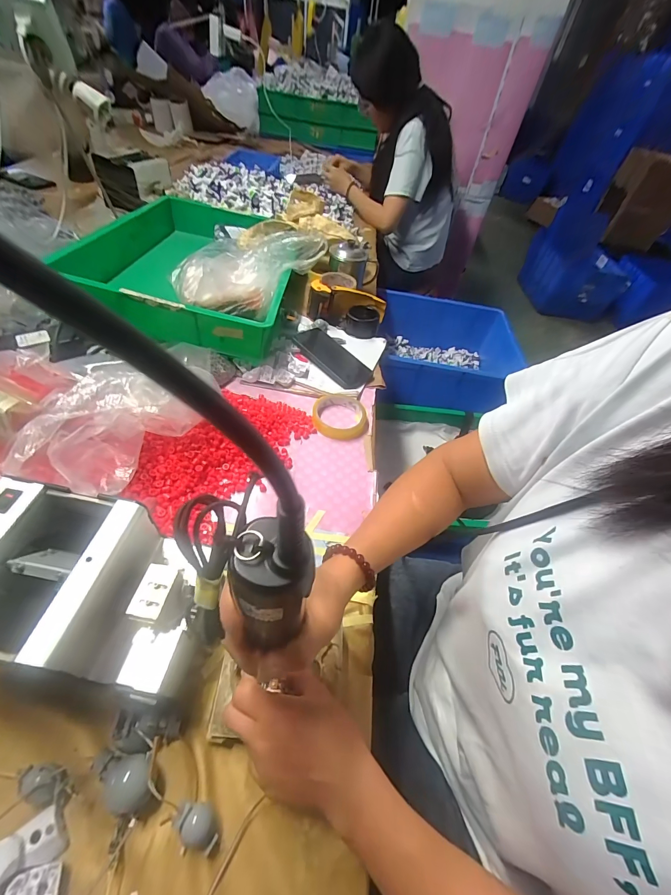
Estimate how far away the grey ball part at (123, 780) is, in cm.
27.8
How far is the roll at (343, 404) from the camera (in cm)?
57.7
